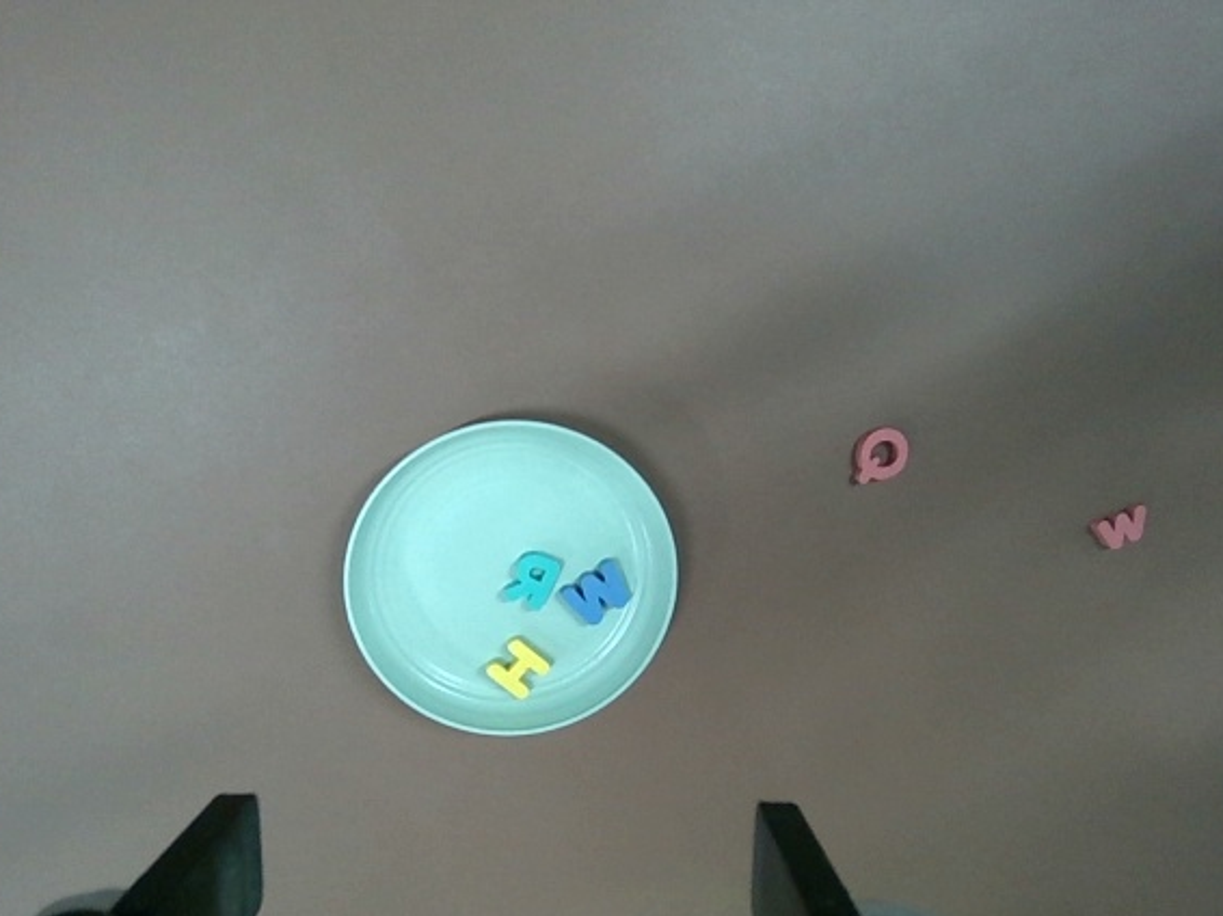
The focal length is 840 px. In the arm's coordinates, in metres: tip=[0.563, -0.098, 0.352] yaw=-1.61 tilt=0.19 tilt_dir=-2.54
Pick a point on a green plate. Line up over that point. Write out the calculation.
Green plate: at (495, 491)
Where the gripper would land: (478, 495)
Gap right in the image ≈ 0.011 m
Gap up in the image ≈ 0.002 m
Image right, in the arm's axes = (cos(yaw), sin(yaw)) = (cos(-1.61), sin(-1.61)) = (-0.039, -0.999)
Image up, in the arm's axes = (-sin(yaw), cos(yaw)) = (0.999, -0.039)
Move = gap right × image right + gap up × image up = 0.011 × (-0.039, -0.999) + 0.002 × (0.999, -0.039) = (0.002, -0.011) m
Target = tip + move = (0.563, -0.098) + (0.002, -0.011) = (0.565, -0.109) m
Length of the move = √(0.002² + (-0.011)²) = 0.011 m
Lined up before moving (within 0.02 m)? 0.011 < 0.02, so yes
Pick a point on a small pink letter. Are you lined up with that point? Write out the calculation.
Small pink letter: at (880, 454)
Where the gripper would land: (478, 495)
Gap right in the image ≈ 0.257 m
Gap up in the image ≈ 0.015 m
Image right, in the arm's axes = (cos(yaw), sin(yaw)) = (cos(-1.61), sin(-1.61)) = (-0.039, -0.999)
Image up, in the arm's axes = (-sin(yaw), cos(yaw)) = (0.999, -0.039)
Move = gap right × image right + gap up × image up = 0.257 × (-0.039, -0.999) + 0.015 × (0.999, -0.039) = (0.005, -0.257) m
Target = tip + move = (0.563, -0.098) + (0.005, -0.257) = (0.568, -0.355) m
Length of the move = √(0.005² + (-0.257)²) = 0.257 m
Lined up (within 0.02 m)? 0.257 ≥ 0.02, so no
